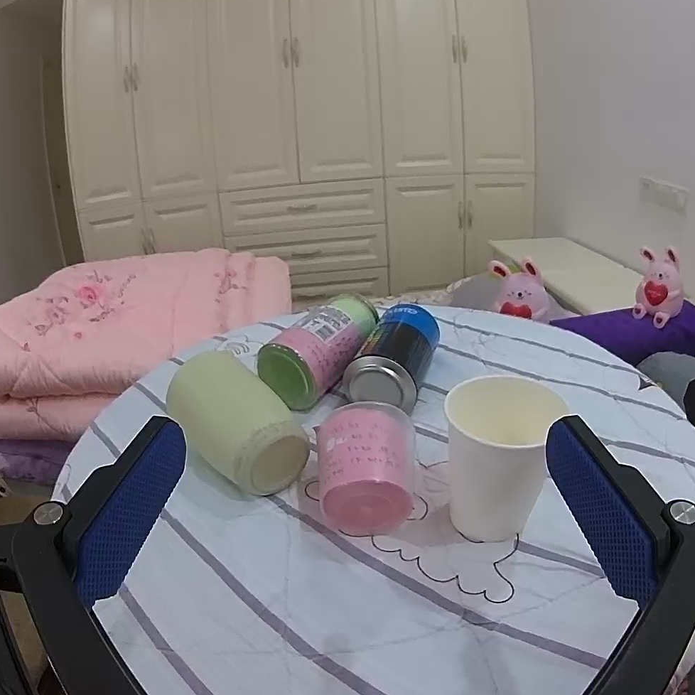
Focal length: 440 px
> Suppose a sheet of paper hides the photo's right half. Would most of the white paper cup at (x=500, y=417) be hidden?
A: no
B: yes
B
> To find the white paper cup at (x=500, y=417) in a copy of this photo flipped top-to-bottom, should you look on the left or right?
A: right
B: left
A
